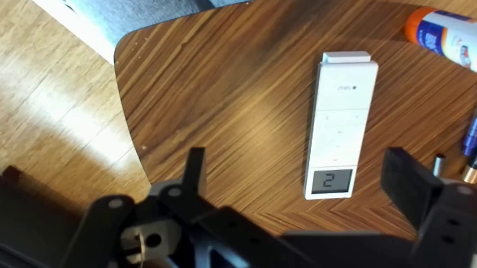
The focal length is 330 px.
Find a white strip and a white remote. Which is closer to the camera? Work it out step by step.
White strip: pixel (346, 57), depth ≈ 24.7 cm
White remote: pixel (338, 134), depth ≈ 27.5 cm
Compare the depths: 24.7 < 27.5
Closer to the camera: white strip
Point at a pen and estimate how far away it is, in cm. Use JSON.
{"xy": [476, 132], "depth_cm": 28.5}
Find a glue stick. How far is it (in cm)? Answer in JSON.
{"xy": [459, 44], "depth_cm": 19.0}
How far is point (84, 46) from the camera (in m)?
1.195
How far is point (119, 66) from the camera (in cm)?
25.7
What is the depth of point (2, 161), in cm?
137.3
